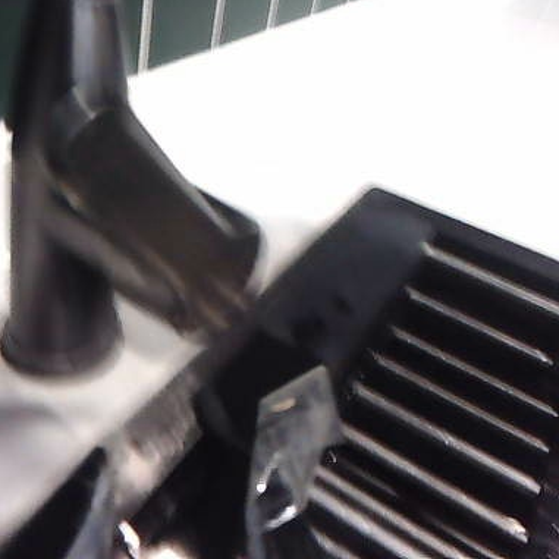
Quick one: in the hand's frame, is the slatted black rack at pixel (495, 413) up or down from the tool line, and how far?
20.6 centimetres down

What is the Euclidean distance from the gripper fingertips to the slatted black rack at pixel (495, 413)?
33.2 centimetres

